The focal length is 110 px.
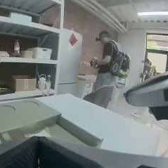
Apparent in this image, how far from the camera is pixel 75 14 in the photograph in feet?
8.218

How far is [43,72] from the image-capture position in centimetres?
171.4

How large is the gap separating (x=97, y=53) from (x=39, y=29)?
2.544m

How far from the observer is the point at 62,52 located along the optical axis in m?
1.569

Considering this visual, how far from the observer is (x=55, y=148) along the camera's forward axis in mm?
81

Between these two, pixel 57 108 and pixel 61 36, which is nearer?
pixel 57 108

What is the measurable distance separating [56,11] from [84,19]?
0.982 metres

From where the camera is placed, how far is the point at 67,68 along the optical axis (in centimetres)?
171.5

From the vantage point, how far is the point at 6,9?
46.35 inches

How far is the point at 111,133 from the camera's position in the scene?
41.2 cm

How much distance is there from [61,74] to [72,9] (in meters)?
1.814

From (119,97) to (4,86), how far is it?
3933 mm

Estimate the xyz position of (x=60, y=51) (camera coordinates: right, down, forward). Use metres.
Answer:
(-0.305, -0.439, 1.441)

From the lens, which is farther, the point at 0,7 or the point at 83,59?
the point at 83,59

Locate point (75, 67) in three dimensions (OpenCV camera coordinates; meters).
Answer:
(-0.132, -0.273, 1.879)

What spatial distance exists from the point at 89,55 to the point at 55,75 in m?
1.900

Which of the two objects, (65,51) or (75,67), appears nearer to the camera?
(65,51)

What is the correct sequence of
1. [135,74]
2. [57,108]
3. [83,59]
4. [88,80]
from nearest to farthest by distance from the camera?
1. [57,108]
2. [88,80]
3. [83,59]
4. [135,74]

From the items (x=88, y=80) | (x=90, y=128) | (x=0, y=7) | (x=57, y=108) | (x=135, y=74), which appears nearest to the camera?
(x=90, y=128)

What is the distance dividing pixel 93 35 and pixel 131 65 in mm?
2349

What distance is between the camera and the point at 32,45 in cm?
169.9

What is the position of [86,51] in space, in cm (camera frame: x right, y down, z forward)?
(9.6, -88.7, 305.4)

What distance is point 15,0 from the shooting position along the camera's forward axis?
3.471 ft
